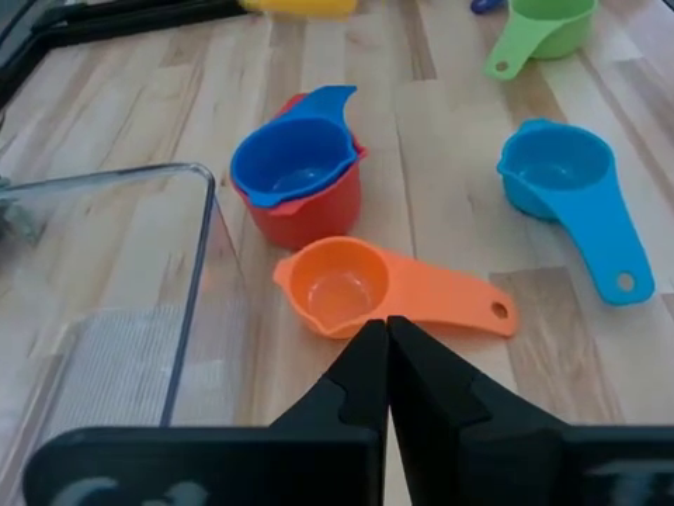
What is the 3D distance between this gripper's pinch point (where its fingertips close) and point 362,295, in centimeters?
16.6

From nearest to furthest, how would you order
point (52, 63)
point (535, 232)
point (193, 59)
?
1. point (535, 232)
2. point (193, 59)
3. point (52, 63)

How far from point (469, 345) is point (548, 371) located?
0.135ft

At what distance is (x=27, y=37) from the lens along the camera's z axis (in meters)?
0.596

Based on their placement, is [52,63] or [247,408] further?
[52,63]

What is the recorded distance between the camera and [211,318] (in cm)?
29.0

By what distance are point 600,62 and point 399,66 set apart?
6.91 inches

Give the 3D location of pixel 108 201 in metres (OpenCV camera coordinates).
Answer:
(-0.190, -0.043, 0.380)

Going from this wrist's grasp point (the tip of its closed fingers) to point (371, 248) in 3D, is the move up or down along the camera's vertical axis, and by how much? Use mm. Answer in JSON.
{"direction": "up", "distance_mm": 23}

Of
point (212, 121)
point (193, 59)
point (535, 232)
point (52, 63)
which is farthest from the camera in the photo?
point (52, 63)

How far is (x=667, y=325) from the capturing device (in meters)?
0.237

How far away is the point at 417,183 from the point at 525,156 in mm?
75

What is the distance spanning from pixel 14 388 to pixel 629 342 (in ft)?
1.171

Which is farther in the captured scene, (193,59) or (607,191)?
(193,59)

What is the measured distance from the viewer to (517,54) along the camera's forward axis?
0.365m

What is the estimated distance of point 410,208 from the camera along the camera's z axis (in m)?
0.320

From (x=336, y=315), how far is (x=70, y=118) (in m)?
0.392

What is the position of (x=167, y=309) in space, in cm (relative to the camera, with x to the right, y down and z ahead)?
(-11.1, 3.7, 29.8)

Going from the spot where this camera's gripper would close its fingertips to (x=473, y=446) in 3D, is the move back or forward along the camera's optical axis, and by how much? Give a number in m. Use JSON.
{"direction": "back", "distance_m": 0.056}

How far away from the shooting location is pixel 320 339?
0.266 metres

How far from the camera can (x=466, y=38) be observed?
0.453 m

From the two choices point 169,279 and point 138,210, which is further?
point 138,210

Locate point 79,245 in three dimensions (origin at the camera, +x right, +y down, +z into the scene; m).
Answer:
(-0.199, -0.006, 0.351)

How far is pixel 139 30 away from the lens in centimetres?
59.0

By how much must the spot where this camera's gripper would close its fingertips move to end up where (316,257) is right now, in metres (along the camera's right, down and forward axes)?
(-0.023, -0.017, 0.162)

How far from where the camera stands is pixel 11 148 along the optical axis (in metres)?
0.457

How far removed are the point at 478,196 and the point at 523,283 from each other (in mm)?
77
